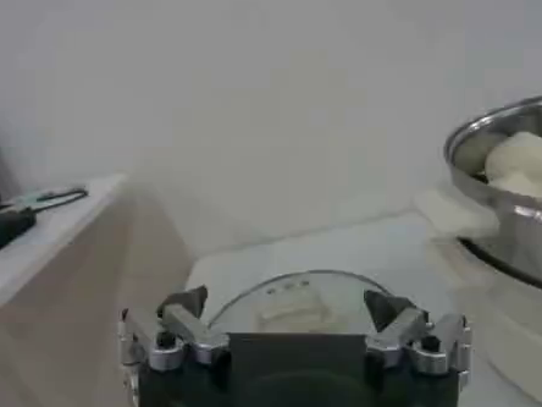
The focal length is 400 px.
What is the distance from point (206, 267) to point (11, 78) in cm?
49.1

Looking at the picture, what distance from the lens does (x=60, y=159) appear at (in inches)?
30.05

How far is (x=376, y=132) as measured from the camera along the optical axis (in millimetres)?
696

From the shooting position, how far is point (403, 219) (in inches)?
28.51

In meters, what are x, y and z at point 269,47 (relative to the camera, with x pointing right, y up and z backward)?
(-0.003, 0.256, -0.655)

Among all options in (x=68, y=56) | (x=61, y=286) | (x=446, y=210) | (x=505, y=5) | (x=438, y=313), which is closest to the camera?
(x=446, y=210)

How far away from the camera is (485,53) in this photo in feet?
2.05

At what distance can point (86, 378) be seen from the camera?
98.7 centimetres

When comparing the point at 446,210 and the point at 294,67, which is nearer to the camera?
the point at 446,210

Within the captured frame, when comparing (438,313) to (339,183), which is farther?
(339,183)

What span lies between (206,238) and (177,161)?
16.7 centimetres

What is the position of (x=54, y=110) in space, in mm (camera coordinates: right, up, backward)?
(-397, 170, -727)

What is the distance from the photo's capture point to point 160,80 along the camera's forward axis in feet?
2.27

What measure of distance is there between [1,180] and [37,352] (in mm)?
440

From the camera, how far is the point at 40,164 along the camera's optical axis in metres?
0.77

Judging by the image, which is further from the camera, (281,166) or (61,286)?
(61,286)

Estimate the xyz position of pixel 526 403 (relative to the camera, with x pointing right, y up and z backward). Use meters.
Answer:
(0.241, -0.189, -0.383)

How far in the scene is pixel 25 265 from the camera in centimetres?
46.1

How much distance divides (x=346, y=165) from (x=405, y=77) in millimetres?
176

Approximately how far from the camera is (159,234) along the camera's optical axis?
2.670ft

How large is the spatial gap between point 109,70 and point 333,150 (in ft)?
1.37

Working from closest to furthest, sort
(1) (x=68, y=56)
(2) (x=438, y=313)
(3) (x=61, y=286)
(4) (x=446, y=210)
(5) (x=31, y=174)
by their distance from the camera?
(4) (x=446, y=210) < (2) (x=438, y=313) < (1) (x=68, y=56) < (5) (x=31, y=174) < (3) (x=61, y=286)

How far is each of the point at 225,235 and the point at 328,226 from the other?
0.20 m
